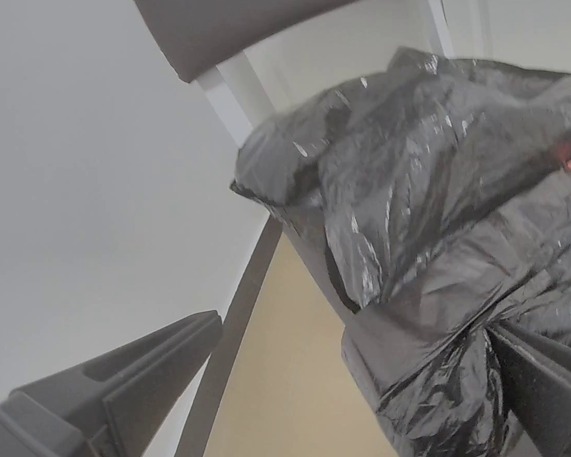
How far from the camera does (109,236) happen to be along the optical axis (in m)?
0.491

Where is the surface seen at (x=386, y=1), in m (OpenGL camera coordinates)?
(0.147, 0.361, -0.313)

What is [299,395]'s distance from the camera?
59.0 cm

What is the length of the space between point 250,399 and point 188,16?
759mm

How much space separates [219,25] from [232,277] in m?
0.647

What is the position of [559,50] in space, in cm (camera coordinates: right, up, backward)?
(46.2, 29.5, -24.0)

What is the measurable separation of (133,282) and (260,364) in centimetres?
37.4

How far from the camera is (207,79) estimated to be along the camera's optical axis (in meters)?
0.244

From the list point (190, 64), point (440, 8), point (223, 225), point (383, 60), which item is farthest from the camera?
point (223, 225)

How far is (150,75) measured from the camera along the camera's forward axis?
52.3cm

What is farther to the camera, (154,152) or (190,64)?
(154,152)

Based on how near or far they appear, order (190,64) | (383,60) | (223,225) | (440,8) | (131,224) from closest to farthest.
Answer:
1. (190,64)
2. (440,8)
3. (383,60)
4. (131,224)
5. (223,225)

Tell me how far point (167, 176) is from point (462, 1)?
2.225ft

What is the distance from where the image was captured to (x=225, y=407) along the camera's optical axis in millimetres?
657

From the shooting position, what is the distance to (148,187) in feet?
1.836

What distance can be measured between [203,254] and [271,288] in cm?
24.8

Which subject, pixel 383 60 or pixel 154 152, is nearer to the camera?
pixel 383 60

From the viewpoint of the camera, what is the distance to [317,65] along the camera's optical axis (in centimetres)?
46.3

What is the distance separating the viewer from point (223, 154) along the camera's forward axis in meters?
0.733

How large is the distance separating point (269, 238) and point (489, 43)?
0.794 m

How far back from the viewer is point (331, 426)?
51.2 centimetres

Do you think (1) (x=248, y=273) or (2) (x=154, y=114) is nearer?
(2) (x=154, y=114)

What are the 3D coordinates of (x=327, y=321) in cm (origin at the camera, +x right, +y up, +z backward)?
(9.8, -23.6, -66.4)
